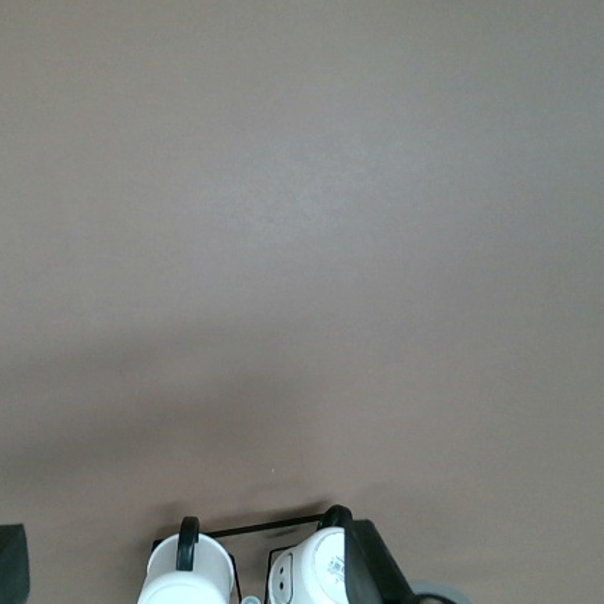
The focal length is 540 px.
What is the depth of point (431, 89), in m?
0.564
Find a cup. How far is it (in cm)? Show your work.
Location: (189, 575)
Edges: (147, 578), (228, 601)
Span in the image = sqrt((228 - 147)^2 + (601 - 578)^2) = 84 px
Real span: about 8.2 cm
Depth = focal length * real span / span in the image = 540 * 8.2 / 84 = 52.7 cm
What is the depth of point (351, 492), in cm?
63.3
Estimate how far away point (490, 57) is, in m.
0.558
